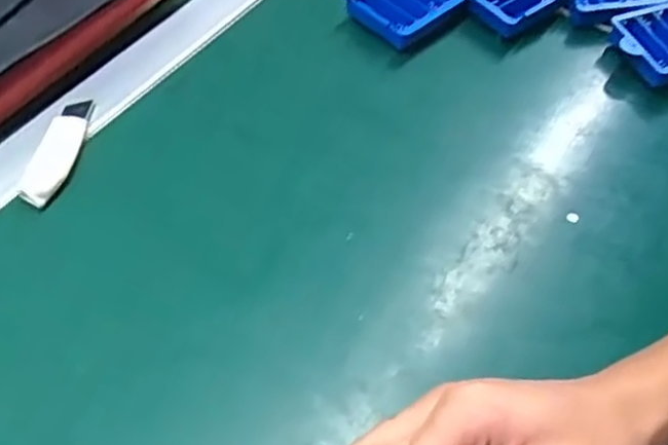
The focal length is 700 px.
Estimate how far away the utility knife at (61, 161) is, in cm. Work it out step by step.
Edge pixels: (88, 99), (30, 205)
Real size across the line of sight ≈ 7.6 cm
Size in the image = √((88 - 30)² + (205 - 99)²) = 121 px
Distance from the camera = focal length · real size / size in the image = 700 · 7.6 / 121 = 44.0 cm
